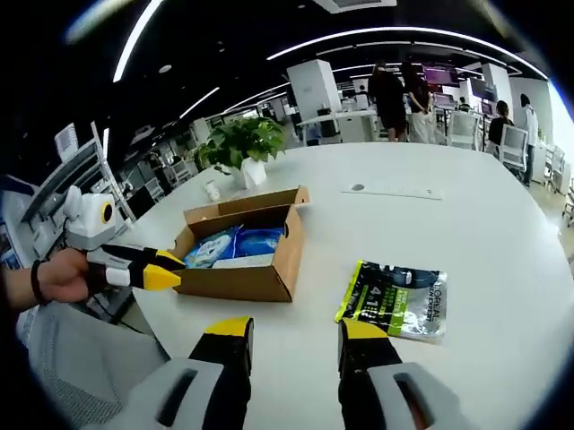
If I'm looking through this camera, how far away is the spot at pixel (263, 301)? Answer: 0.30 m
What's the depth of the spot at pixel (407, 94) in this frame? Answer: 1.69 m
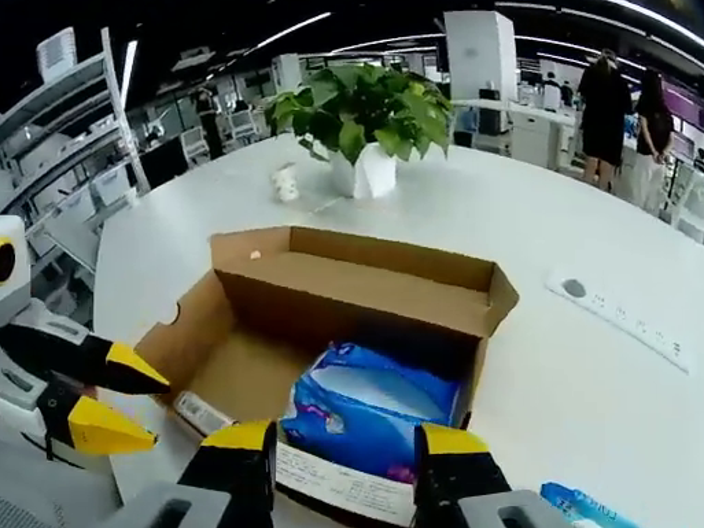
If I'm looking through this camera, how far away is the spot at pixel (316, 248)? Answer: 0.42 m
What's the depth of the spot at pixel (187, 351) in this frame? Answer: 0.28 m
